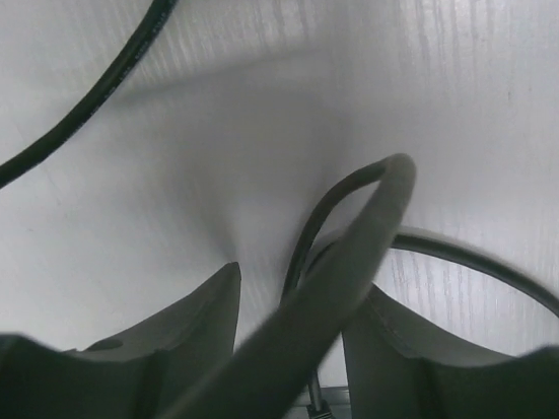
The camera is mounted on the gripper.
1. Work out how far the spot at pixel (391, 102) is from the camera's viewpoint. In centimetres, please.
11.7
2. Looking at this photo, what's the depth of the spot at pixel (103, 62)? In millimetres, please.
124
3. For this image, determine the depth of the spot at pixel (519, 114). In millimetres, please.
113
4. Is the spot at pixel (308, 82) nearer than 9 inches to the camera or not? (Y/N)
Y
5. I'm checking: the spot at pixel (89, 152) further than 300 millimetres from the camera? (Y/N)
N
